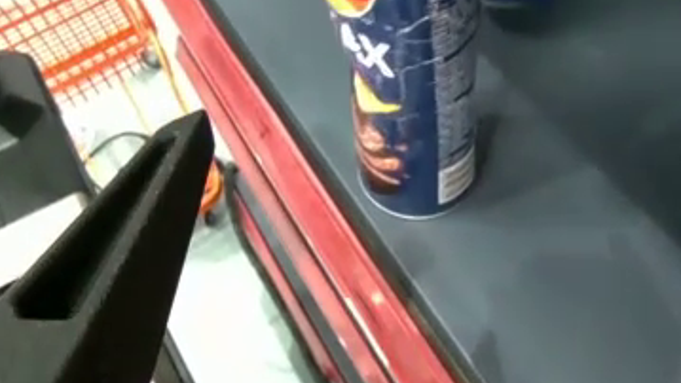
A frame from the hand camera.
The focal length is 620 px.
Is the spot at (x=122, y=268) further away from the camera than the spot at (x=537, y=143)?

no

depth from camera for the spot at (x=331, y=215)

Relative to the camera, the spot at (x=331, y=215) sits at a depth of 0.348 m.

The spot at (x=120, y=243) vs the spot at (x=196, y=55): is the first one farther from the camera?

no

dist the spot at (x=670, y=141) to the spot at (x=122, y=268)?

The spot at (x=670, y=141) and the spot at (x=122, y=268) sit about 0.325 m from each other.

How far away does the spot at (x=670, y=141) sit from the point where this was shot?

The distance from the camera to the spot at (x=670, y=141) is 0.329 m.

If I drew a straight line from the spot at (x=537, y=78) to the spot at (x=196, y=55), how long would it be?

Going straight from the spot at (x=537, y=78) to the spot at (x=196, y=55) covers 0.246 m.

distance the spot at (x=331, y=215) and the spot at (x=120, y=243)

From the spot at (x=331, y=215) to the spot at (x=120, y=243) it is 0.258 m.

